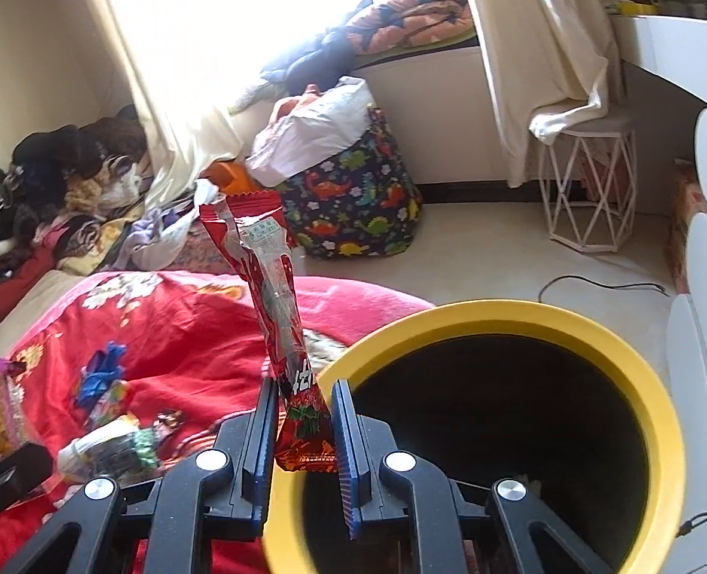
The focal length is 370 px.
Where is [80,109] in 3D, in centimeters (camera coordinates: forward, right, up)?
(184.8, -188.2, 131.4)

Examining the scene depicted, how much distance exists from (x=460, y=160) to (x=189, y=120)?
127.7 centimetres

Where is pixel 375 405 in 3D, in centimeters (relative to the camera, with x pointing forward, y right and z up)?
(28.0, 1.9, -9.3)

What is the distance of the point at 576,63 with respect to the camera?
2.456 feet

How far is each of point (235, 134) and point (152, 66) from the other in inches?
22.52

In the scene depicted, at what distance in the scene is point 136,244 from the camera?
130.0cm

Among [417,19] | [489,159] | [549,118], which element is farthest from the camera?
[489,159]

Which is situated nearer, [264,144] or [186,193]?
[264,144]

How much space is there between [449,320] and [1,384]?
29.4 cm

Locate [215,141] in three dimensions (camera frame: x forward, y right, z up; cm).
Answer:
(162.0, -65.8, 72.7)

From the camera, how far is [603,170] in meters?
0.882

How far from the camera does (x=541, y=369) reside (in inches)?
10.35

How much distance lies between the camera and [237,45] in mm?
1530

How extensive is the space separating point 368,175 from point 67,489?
3.715ft

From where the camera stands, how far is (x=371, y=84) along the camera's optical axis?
4.188 feet

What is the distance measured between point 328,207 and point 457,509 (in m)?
1.194

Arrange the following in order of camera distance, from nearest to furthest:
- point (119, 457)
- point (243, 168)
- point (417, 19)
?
point (119, 457)
point (417, 19)
point (243, 168)

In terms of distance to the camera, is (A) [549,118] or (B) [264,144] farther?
(B) [264,144]

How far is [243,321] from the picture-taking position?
0.375 meters

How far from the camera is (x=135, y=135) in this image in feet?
5.144

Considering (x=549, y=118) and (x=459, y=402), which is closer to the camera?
(x=459, y=402)

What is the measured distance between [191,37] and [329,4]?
2.408 feet

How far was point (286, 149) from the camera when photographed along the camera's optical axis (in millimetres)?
1093
